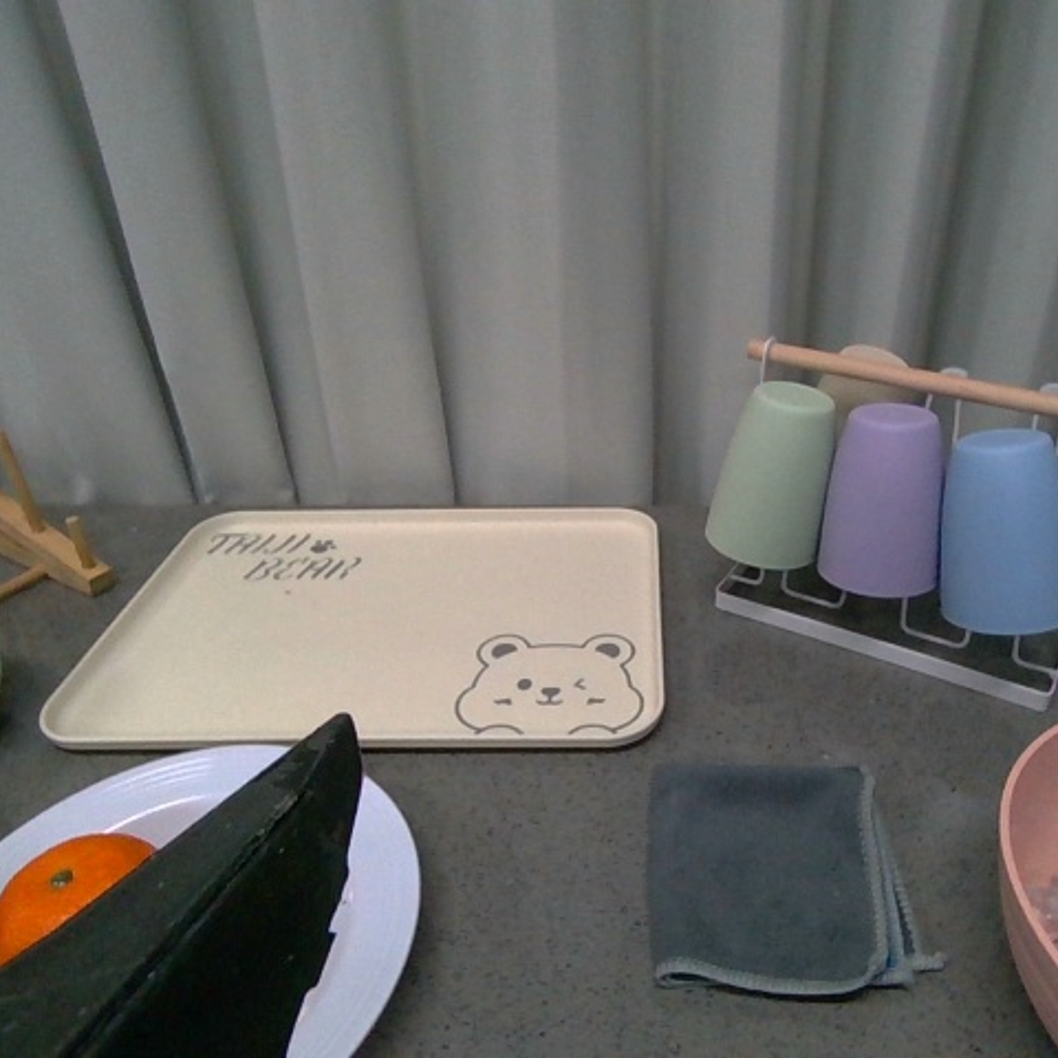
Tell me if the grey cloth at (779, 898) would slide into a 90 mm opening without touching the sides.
No.

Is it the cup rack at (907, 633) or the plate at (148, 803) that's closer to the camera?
Between the cup rack at (907, 633) and the plate at (148, 803), the lens is nearest to the plate.

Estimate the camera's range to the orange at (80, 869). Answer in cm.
Relative to the camera, the orange at (80, 869) sits at a depth of 36.7 cm.

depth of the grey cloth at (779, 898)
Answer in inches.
From where the picture was taken, the grey cloth at (779, 898) is about 16.5 in away.

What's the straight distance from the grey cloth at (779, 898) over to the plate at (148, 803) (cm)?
The distance from the grey cloth at (779, 898) to the plate at (148, 803) is 32.0 cm.

